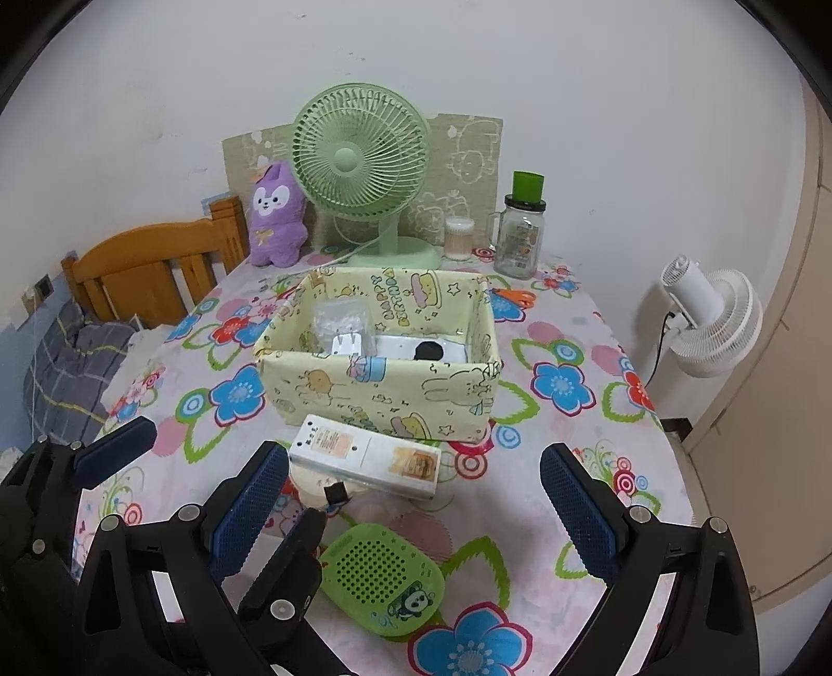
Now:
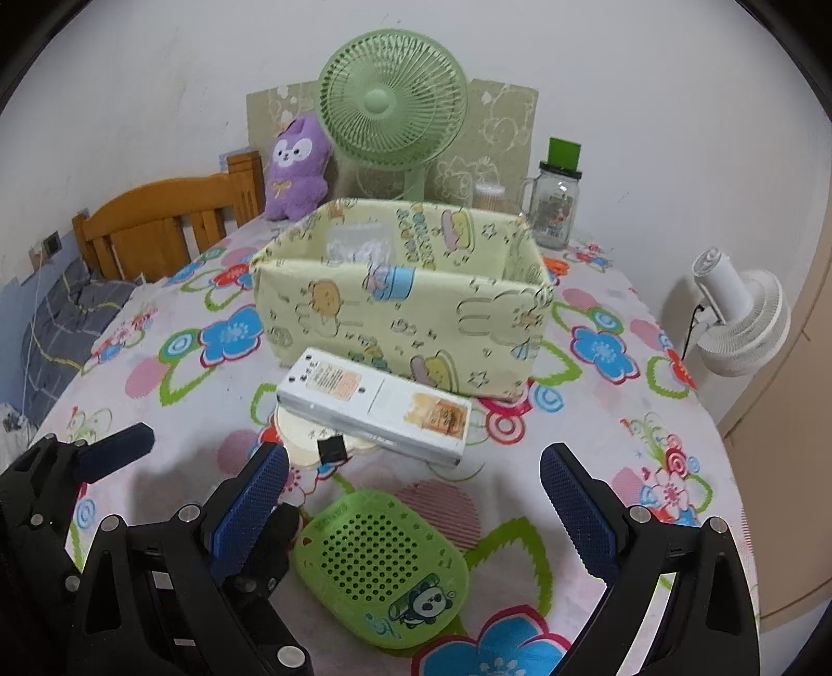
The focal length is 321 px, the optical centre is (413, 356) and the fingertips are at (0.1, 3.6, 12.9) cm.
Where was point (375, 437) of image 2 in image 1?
[367, 483]
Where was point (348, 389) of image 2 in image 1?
[344, 449]
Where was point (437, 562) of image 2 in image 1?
[420, 572]
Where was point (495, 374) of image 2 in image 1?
[458, 426]
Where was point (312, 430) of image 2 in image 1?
[319, 479]
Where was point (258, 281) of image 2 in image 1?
[263, 368]
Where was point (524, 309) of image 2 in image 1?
[475, 382]
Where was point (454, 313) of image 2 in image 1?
[420, 388]
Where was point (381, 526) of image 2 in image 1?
[377, 549]
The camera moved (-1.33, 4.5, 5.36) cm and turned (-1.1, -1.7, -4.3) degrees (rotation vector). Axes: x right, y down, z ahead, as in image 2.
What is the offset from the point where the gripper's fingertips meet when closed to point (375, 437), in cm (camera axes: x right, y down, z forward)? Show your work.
In image 1: (367, 483)
Lens distortion: too large to triangulate
Depth by eye: about 18.6 cm
Right of the camera = (x - centre x) * depth / focal length = (375 - 413) * 18.6 / 321 = -2.2 cm
Down from the camera = (y - centre y) * depth / focal length = (437 - 356) * 18.6 / 321 = 4.7 cm
Offset = (right, down, depth) - fingertips = (-2.2, 4.7, 18.6) - (0.1, 3.6, 12.9) = (-2.3, 1.1, 5.7) cm
If I closed now, would that point be between the fingertips? no
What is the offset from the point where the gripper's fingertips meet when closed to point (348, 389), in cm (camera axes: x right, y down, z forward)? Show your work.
In image 1: (344, 449)
Lens distortion: too large to triangulate
Depth by eye: about 19.6 cm
Right of the camera = (x - centre x) * depth / focal length = (348 - 413) * 19.6 / 321 = -4.0 cm
Down from the camera = (y - centre y) * depth / focal length = (389 - 356) * 19.6 / 321 = 2.0 cm
Offset = (right, down, depth) - fingertips = (-4.0, 2.0, 19.6) - (0.1, 3.6, 12.9) = (-4.1, -1.6, 6.7) cm
If I closed now, would that point be between the fingertips? no
